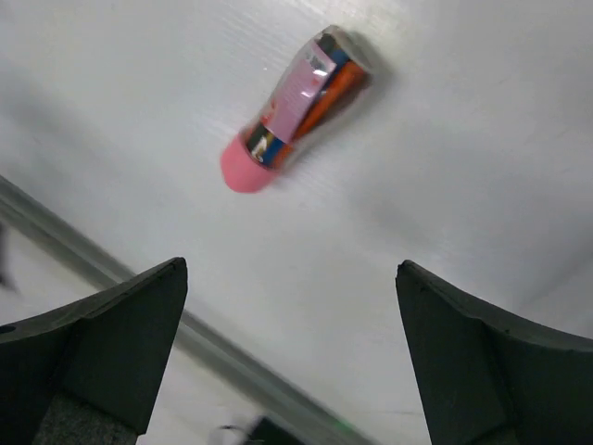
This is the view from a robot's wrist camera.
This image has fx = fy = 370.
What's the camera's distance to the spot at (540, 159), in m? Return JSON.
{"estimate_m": 0.228}
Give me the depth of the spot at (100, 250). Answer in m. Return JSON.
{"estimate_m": 0.415}
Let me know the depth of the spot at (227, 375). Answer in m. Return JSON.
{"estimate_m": 0.425}
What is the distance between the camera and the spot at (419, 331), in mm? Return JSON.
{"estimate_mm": 120}
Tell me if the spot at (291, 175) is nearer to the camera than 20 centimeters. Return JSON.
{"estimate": false}
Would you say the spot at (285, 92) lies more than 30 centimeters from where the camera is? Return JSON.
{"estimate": false}
